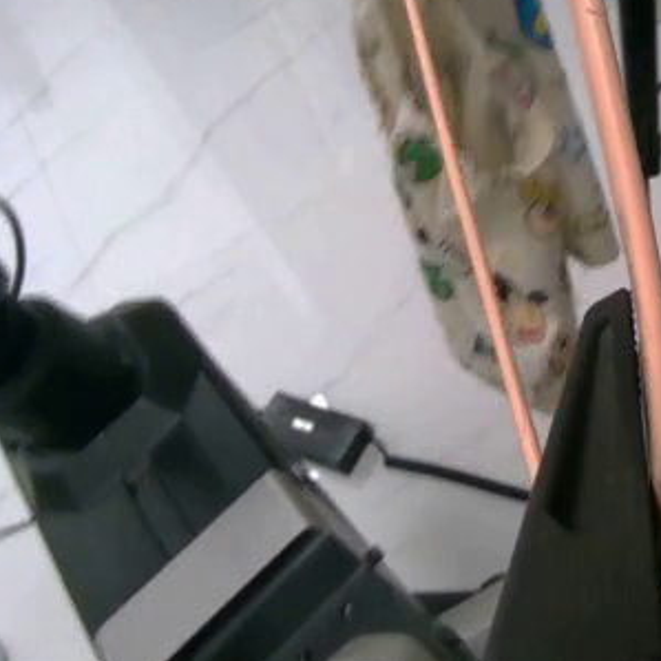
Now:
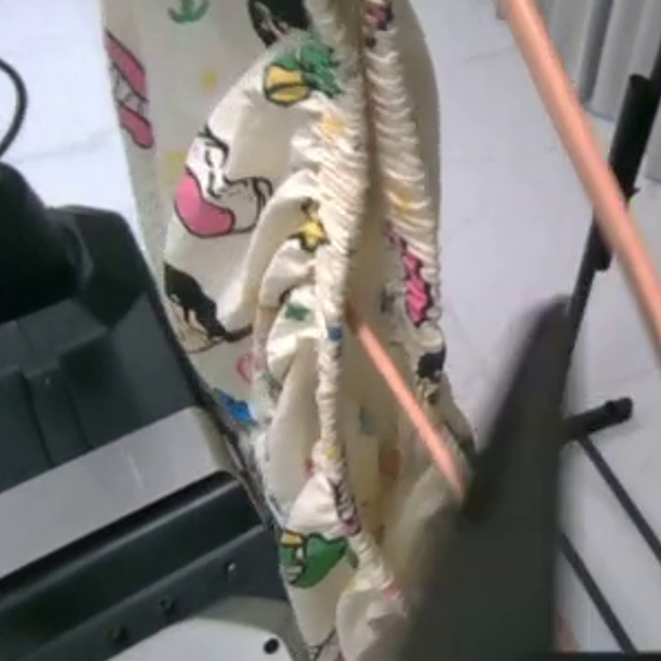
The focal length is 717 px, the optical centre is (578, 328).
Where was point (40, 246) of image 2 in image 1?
[94, 359]
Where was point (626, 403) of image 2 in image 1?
out of view
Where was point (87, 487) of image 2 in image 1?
[203, 570]
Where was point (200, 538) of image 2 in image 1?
[311, 591]
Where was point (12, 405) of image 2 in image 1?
[124, 510]
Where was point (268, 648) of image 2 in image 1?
out of view
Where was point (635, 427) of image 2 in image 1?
out of view
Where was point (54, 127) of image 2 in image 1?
[129, 191]
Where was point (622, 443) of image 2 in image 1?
out of view
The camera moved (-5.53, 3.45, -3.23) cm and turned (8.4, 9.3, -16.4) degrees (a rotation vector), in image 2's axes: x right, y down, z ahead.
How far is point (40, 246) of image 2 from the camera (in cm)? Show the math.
Same point in image 1: (94, 359)
Lens distortion: too large to triangulate
Depth ≈ 43.5 cm
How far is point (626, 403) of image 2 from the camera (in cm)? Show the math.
Same point in image 1: out of view, so can't triangulate
Depth ≈ 141.0 cm
